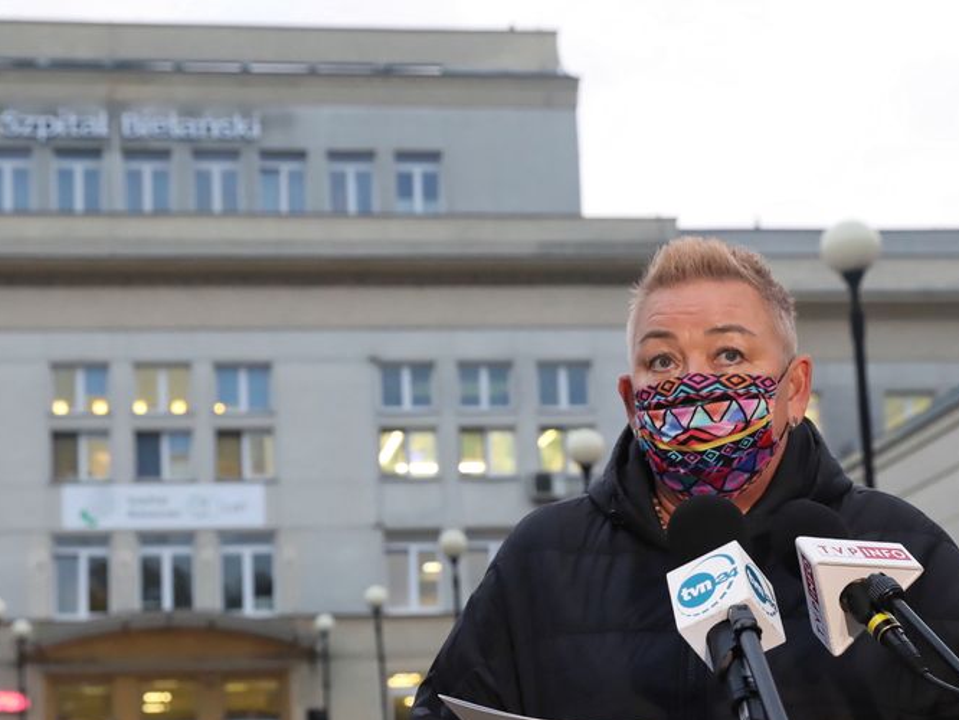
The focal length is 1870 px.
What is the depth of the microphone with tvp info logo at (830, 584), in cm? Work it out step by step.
Endpoints: (799, 572), (923, 572)
Actual size ~ 17.7 cm
Apparent size = 923 - 799 = 124 px
Depth = focal length * actual size / apparent size = 1870 * 17.7 / 124 = 266.9 cm
